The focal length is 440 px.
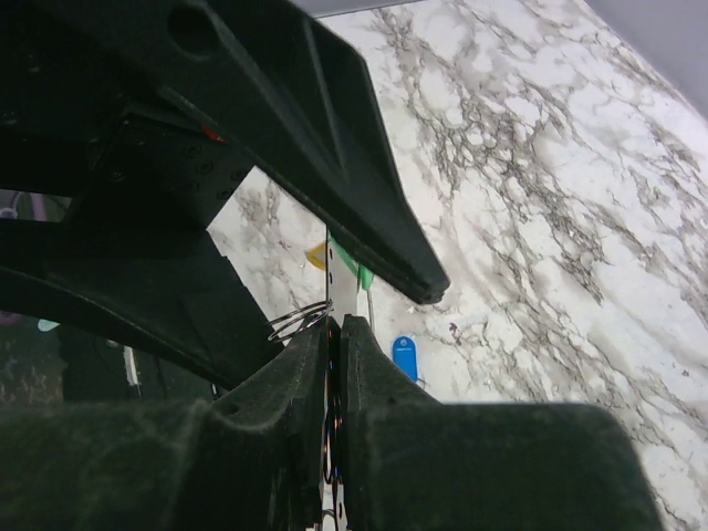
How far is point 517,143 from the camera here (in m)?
0.571

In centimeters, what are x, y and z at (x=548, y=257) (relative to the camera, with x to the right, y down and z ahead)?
(21.8, -1.3, 49.3)

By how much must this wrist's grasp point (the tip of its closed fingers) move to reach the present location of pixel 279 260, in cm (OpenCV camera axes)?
(-7.8, -2.8, 31.6)

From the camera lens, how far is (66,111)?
10.7 cm

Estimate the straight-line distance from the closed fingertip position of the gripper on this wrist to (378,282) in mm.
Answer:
315

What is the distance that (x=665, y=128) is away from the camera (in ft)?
1.995

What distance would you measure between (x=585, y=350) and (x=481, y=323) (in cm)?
11.1

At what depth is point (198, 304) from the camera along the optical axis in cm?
13.7

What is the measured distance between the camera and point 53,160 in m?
0.127

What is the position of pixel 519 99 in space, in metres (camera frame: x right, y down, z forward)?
(0.230, -0.241, 0.611)

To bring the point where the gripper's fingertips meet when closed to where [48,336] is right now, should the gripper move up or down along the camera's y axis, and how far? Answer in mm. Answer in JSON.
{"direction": "down", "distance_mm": 45}

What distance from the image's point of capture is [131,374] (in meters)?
0.398

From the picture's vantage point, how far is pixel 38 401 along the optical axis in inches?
15.03

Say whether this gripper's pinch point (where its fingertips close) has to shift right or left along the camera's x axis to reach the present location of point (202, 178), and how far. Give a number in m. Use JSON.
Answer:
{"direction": "left", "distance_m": 0.047}

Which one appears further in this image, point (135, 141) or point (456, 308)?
point (456, 308)

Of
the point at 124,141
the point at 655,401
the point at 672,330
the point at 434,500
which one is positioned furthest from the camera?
the point at 672,330

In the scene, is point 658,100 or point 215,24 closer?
point 215,24

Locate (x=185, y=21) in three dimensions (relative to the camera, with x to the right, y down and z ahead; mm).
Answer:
(-31, -45, 78)

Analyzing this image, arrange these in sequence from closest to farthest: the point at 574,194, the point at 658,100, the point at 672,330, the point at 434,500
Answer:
the point at 434,500 → the point at 672,330 → the point at 574,194 → the point at 658,100

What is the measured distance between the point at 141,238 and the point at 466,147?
0.491m

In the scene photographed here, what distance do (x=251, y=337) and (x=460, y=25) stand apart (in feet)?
2.292

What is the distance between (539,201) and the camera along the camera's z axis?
0.528 meters

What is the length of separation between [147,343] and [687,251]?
60.1cm

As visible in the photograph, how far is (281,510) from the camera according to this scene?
0.065 meters

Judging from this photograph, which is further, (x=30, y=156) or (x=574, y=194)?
(x=574, y=194)

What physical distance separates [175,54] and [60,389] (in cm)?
41.4

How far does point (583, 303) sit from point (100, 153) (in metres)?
0.477
